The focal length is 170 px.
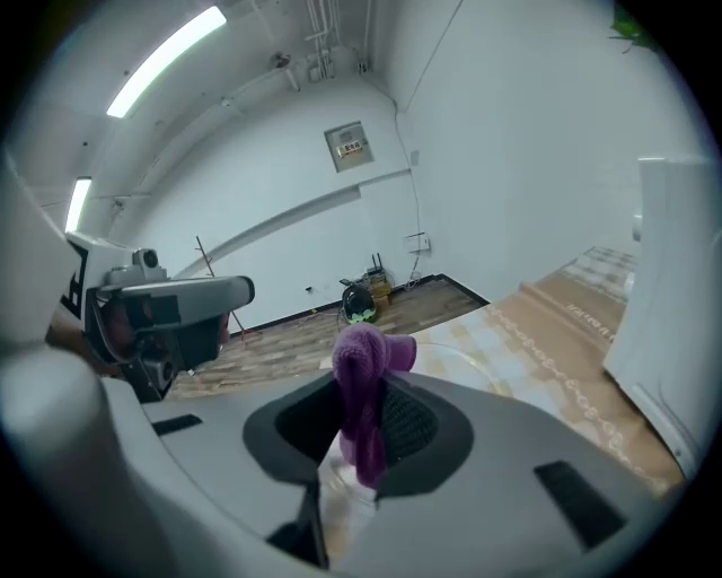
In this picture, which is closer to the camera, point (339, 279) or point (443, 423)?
point (443, 423)

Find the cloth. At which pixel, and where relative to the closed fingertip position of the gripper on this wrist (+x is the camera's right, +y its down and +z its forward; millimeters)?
(367, 396), offset (11, 8, -22)

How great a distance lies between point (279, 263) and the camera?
2.23 metres

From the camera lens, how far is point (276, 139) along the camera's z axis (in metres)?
1.59

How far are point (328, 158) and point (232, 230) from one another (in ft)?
5.21

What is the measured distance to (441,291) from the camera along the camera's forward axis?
6.229 feet

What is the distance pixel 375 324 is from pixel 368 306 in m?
0.20

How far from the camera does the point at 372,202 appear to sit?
6.358 feet

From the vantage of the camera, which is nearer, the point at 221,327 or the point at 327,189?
the point at 221,327

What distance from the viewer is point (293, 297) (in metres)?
2.40

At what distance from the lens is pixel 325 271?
89.99 inches

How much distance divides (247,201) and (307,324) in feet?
6.00

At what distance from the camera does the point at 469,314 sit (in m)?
0.33

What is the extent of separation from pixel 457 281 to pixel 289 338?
216.3cm

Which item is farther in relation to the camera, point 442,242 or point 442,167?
point 442,242

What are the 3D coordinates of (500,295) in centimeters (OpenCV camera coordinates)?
(112.0, 6.8, 113.6)

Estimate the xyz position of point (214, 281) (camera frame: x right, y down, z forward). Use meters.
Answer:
(-0.109, -0.004, 0.106)

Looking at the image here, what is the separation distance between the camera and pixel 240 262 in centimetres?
220.4
